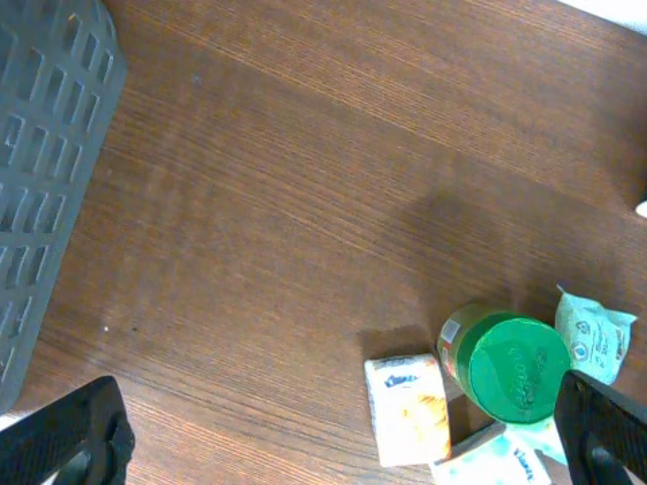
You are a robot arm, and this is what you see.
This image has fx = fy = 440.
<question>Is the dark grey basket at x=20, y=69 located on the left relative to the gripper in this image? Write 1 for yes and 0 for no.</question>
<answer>1</answer>
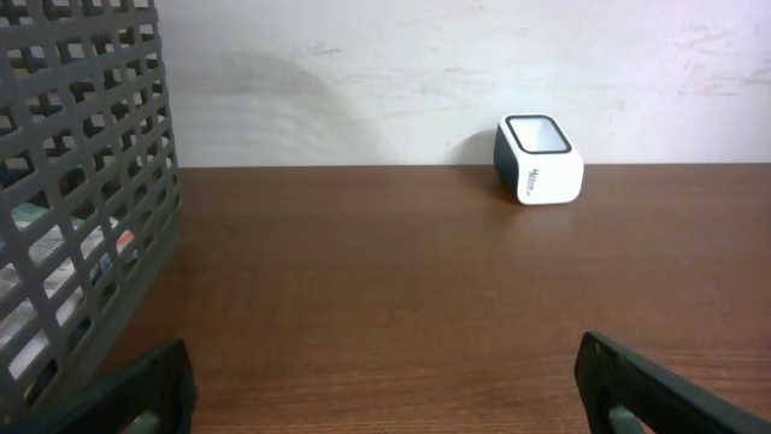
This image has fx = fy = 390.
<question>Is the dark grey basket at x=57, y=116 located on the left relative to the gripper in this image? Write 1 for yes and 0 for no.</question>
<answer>1</answer>
